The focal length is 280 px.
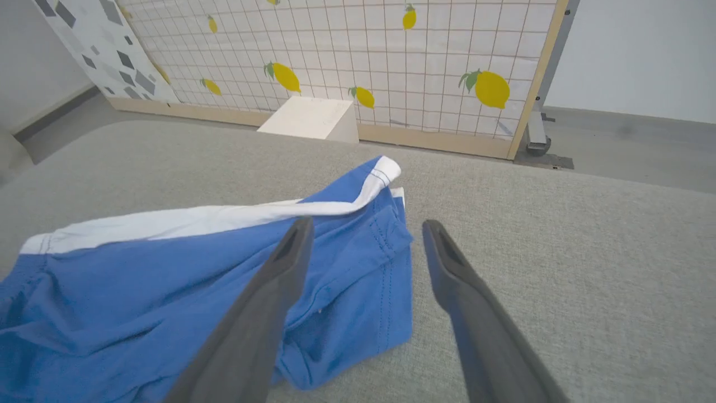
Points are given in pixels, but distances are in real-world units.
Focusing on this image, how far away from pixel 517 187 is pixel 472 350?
22.0 centimetres

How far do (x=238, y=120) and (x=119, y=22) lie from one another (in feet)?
1.62

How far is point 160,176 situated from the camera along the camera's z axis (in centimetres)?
31.8

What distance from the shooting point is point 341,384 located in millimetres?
154

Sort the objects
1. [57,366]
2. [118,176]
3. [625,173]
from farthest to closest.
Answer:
1. [625,173]
2. [118,176]
3. [57,366]

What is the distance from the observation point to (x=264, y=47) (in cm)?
80.1

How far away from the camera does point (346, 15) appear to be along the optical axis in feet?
2.15

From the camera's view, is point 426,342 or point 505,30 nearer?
point 426,342

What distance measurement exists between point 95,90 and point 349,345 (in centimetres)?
227.6

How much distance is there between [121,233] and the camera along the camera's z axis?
0.703 feet

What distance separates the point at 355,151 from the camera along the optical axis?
31.6 cm

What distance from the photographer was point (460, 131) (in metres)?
0.76

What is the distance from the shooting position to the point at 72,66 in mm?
1482

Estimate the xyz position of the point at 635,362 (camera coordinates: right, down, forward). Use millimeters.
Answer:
(151, 89, 142)

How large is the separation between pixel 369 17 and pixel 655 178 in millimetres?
832

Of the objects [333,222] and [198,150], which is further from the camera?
[198,150]

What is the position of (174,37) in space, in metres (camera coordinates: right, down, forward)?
(-0.604, -0.535, 0.890)

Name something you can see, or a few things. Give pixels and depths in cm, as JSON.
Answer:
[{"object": "lemon-patterned grid panel", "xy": [392, 62], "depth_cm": 69.6}, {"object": "garment", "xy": [167, 275], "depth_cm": 18.7}]
